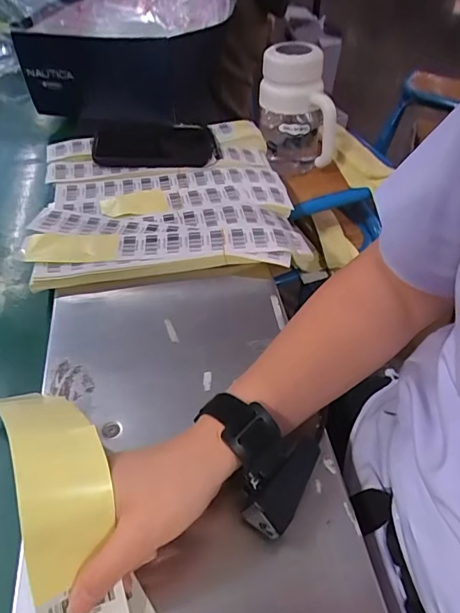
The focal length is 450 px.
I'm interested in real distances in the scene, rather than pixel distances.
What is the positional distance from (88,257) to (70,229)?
0.064 metres

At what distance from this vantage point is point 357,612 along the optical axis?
0.320 metres

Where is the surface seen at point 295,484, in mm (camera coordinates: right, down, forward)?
(47, 127, 320)

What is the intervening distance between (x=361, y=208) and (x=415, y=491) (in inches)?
27.87

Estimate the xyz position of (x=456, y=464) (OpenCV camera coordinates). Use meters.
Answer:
(0.132, 0.093, 0.262)

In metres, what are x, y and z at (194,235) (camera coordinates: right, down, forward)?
(-0.043, -0.085, 0.536)

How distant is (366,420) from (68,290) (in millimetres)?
340

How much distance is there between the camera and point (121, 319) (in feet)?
1.551

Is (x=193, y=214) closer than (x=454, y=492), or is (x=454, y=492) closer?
(x=454, y=492)

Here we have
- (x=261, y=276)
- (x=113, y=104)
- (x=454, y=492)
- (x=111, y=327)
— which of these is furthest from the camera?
(x=113, y=104)

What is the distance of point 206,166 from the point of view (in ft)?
2.115

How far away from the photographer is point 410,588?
0.319 metres

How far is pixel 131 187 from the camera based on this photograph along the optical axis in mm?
618

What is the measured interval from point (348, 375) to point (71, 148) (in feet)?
1.763

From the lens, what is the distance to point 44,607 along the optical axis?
258 millimetres

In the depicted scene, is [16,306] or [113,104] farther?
[113,104]

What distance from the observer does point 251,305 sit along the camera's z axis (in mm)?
521

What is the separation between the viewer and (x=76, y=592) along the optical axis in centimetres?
26.3

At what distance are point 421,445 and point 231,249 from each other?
296mm

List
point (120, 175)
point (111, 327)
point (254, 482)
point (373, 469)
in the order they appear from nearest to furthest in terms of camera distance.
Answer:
point (254, 482), point (373, 469), point (111, 327), point (120, 175)

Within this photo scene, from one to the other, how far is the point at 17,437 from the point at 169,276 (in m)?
0.268

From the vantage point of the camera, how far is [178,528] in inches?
10.95
